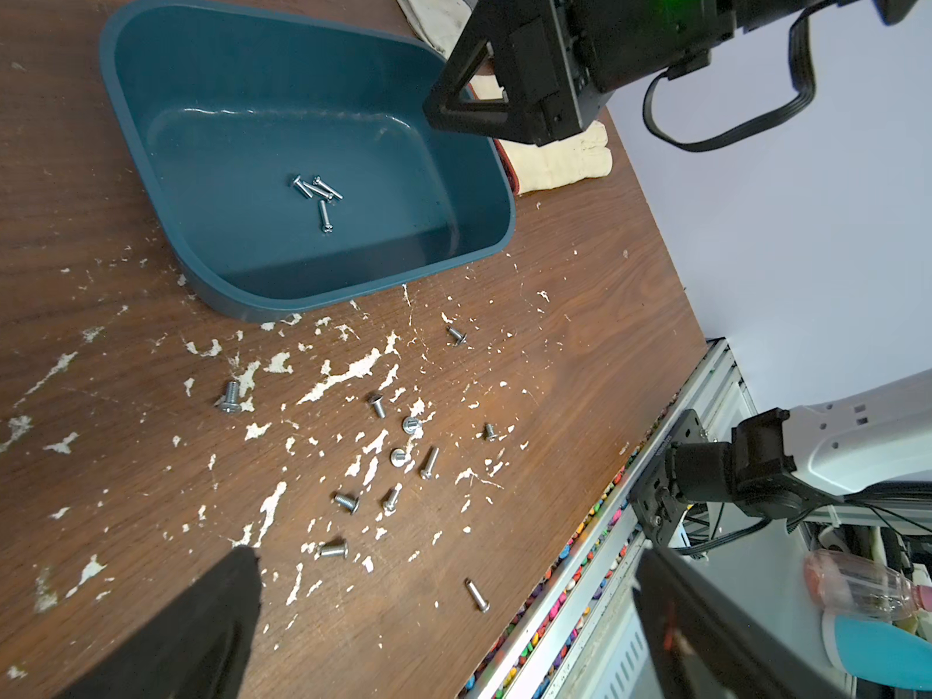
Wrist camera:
> How far away along the pointing direction is the dark teal storage box at (254, 98) from the gripper fingertips? Tell me briefly.
About 250mm, forward only.
> Please estimate how far the screw at (227, 406) lies ahead of the gripper tips along its pointing axis. Tell me briefly.
122mm forward.
> How far above or below the gripper's pointing line does the dark teal storage box at (254, 98) sit in the in-hand camera? Tell me briefly.
Just 108mm up.
> The dark teal storage box at (254, 98), relative to the gripper: left side or right side? Tell me briefly.
Left for the dark teal storage box at (254, 98).
> Sideways adjustment for the screw at (227, 406)? Tell me briefly.
Should be 123mm to the left.
